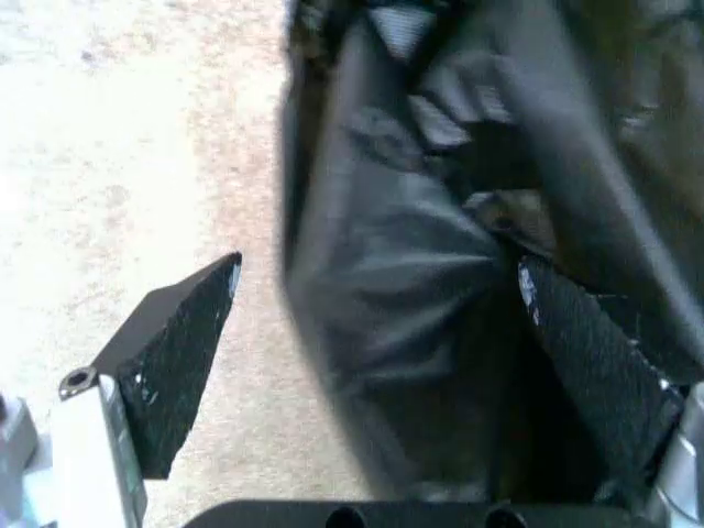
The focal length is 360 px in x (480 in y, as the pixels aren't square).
**Taking depth into account, what's the distance between the spot at pixel <200, 468> and the spot at pixel <18, 123>? [inches] Use a full sentence.**
The distance separating the spot at pixel <200, 468> and the spot at pixel <18, 123> is roughly 15 inches.

**How far back from the lens is the spot at pixel <18, 123>? [inches] Use a full sentence.**
The spot at pixel <18, 123> has a depth from the camera of 16 inches.

**If I'm looking through this camera, how far away is the spot at pixel <200, 468>? [inches] Use a full sentence.**
The spot at pixel <200, 468> lies at roughly 14 inches from the camera.

